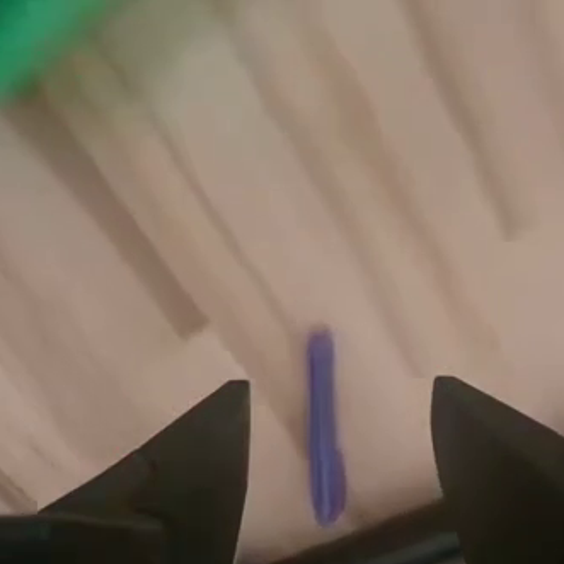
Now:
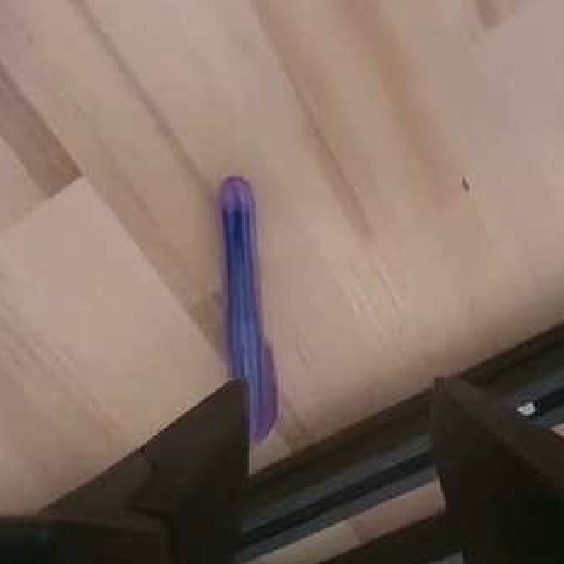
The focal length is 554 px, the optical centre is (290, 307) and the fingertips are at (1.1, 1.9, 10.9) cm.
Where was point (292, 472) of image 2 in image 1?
[355, 548]
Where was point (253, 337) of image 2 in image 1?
[328, 443]
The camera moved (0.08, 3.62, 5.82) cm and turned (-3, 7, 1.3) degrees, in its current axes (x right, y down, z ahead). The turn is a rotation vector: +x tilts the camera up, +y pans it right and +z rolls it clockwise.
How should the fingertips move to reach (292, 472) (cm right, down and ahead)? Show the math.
Same point in image 1: (355, 548)
Lens distortion: small
With the camera's turn undone = (355, 548) rotated by (3, -7, -1.3) degrees = (291, 512)
Shift in y = 512 - 472 = 40 px
Pixels from centre = 512 - 307 = 205 px
Depth = (focal length · move down - pixels from centre · move ahead) / shift = (554 · 3.62 - 205 · 5.82) / 40 = (2005.48 - 1193.1) / 40 = 812.38 / 40 = 20.3 cm
Right of the camera = (x - centre x) · depth / focal length = (292 - 290) · 20.3 / 554 = 0.1 cm
Down from the camera = (y - centre y) · depth / focal length = (472 - 307) · 20.3 / 554 = 6.0 cm
Offset = (right, down, depth) - fingertips = (0.1, 6.0, 20.3) - (1.1, 1.9, 10.9) = (-1.0, 4.1, 9.4) cm
Between the fingers? no
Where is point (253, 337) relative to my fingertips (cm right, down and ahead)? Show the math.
Same point in image 1: (328, 443)
Lens distortion: small
With the camera's turn undone = (328, 443) rotated by (3, -7, -1.3) degrees = (263, 412)
Shift in y = 412 - 337 = 75 px
Pixels from centre = 412 - 307 = 105 px
Depth = (focal length · move down - pixels from centre · move ahead) / shift = (554 · 3.62 - 105 · 5.82) / 75 = (2005.48 - 611.1) / 75 = 1394.38 / 75 = 18.6 cm
Right of the camera = (x - centre x) · depth / focal length = (253 - 290) · 18.6 / 554 = -1.2 cm
Down from the camera = (y - centre y) · depth / focal length = (337 - 307) · 18.6 / 554 = 1.0 cm
Offset = (right, down, depth) - fingertips = (-1.2, 1.0, 18.6) - (1.1, 1.9, 10.9) = (-2.3, -0.9, 7.7) cm
Between the fingers? no
